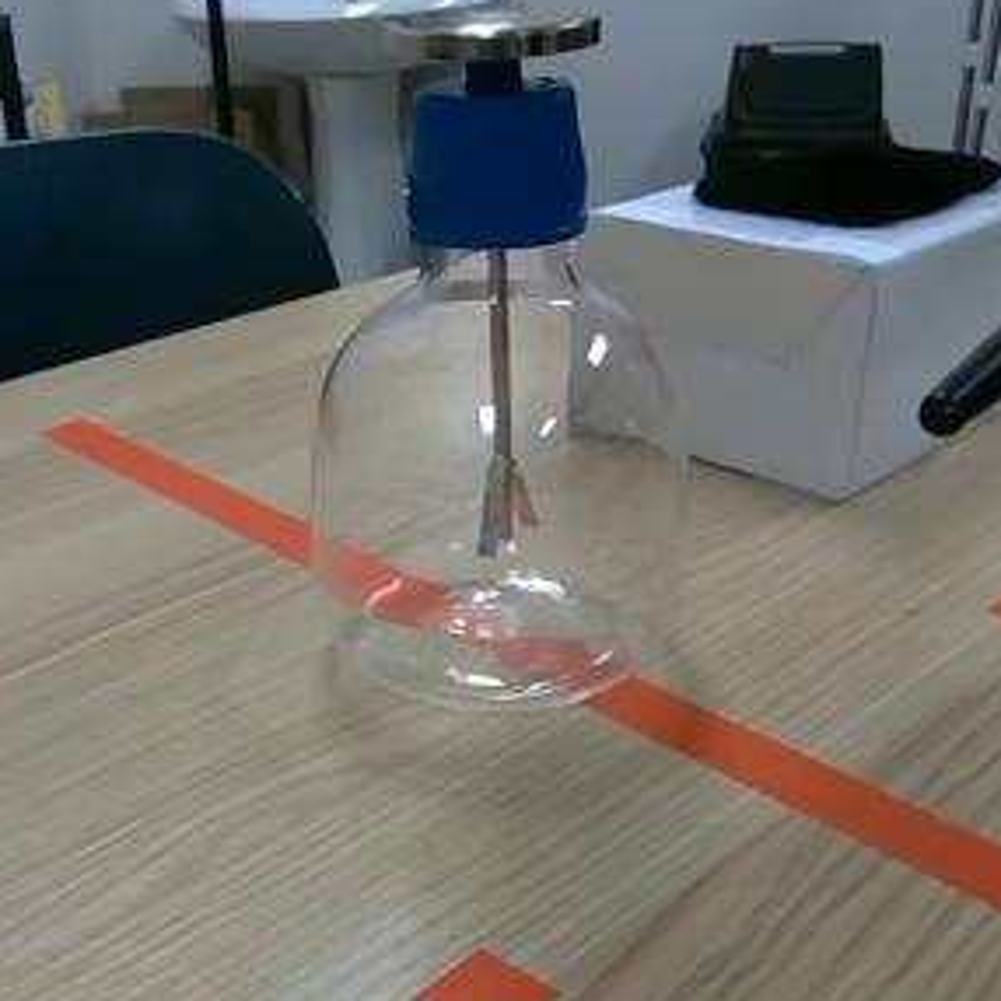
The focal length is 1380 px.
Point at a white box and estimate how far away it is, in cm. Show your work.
Location: (799, 334)
Opposite edges: (836, 227), (850, 493)
Span in pixels = √((850 − 836)² + (493 − 227)²) = 266 px
Actual span ≈ 8.1 cm
Depth = focal length × actual span / span in pixels = 1380 × 8.1 / 266 = 42.0 cm
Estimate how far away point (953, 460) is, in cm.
47.0
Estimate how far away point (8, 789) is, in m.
0.317
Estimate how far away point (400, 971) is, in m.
0.261
